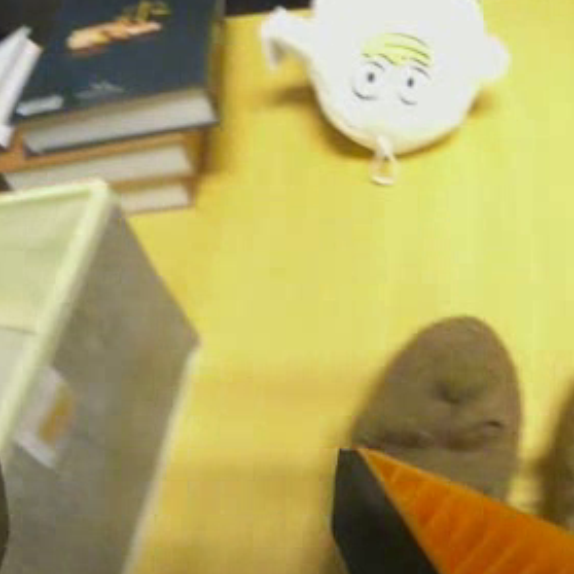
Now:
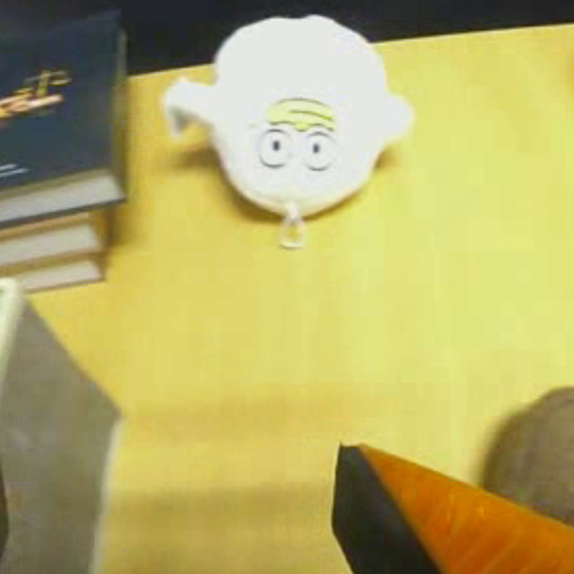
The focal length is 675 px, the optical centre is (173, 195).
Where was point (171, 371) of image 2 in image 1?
[253, 301]
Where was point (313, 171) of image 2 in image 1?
[407, 106]
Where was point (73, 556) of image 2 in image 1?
[128, 475]
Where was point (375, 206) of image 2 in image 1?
[468, 149]
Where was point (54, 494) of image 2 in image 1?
[122, 413]
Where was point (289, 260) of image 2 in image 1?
[379, 196]
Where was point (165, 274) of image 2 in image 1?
[254, 205]
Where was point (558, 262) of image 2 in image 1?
out of view
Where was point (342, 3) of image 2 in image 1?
out of view
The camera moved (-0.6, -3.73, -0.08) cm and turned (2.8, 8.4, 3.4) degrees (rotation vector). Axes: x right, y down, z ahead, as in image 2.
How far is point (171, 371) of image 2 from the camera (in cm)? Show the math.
Same point in image 1: (253, 301)
Lens distortion: too large to triangulate
Estimated depth ~ 45.6 cm
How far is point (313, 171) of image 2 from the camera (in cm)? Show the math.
Same point in image 1: (407, 106)
Lens distortion: too large to triangulate
Estimated depth ~ 48.8 cm
